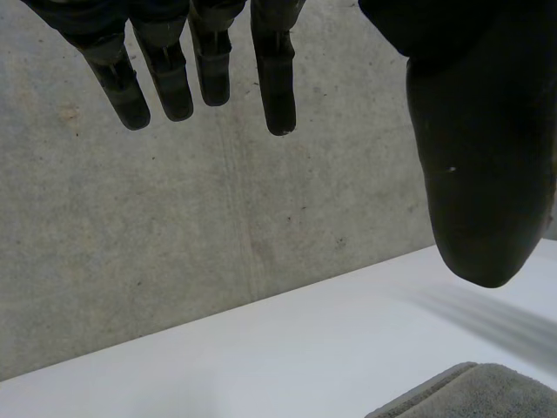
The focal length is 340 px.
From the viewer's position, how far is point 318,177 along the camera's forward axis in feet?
2.375

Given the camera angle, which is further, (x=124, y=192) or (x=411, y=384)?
(x=124, y=192)

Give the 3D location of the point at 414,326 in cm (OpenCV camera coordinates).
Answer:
(21.1, 17.9, 52.9)

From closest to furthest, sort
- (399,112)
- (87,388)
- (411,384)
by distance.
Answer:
(411,384), (87,388), (399,112)

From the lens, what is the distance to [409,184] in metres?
0.810

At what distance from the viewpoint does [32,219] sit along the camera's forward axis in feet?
1.812

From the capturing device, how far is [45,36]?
1.740ft

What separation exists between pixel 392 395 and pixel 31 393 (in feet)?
1.750

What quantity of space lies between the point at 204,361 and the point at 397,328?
12.15 inches

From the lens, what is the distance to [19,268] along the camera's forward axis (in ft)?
1.818

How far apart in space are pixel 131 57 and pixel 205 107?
144 mm

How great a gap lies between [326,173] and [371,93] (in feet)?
0.670

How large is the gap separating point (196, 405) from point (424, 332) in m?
0.344

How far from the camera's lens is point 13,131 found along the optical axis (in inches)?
20.88

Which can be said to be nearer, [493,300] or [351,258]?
[493,300]

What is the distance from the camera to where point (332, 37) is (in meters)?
0.698

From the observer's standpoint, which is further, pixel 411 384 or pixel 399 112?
pixel 399 112

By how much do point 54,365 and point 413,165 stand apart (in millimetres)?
831

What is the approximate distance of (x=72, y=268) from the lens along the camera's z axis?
1.904 ft

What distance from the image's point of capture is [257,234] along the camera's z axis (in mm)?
690

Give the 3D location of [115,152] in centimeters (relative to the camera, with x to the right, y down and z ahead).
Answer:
(-28.1, -10.1, 58.3)

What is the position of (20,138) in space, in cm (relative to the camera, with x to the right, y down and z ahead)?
(-40.9, -11.5, 53.4)

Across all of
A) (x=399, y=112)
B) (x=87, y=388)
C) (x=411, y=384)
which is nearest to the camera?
(x=411, y=384)
